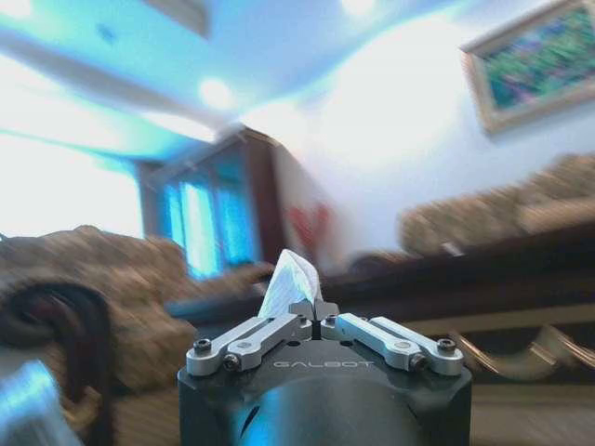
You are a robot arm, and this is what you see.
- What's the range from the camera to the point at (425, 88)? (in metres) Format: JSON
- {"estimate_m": 2.47}
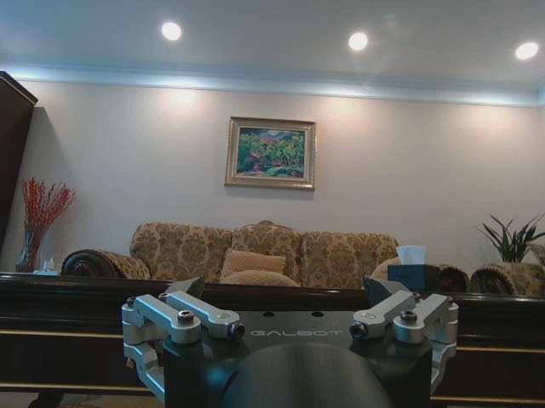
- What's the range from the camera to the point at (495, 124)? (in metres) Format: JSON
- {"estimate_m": 3.12}
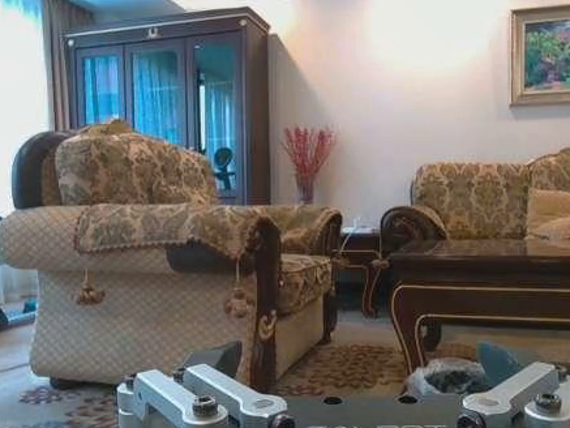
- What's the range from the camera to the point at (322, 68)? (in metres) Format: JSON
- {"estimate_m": 3.87}
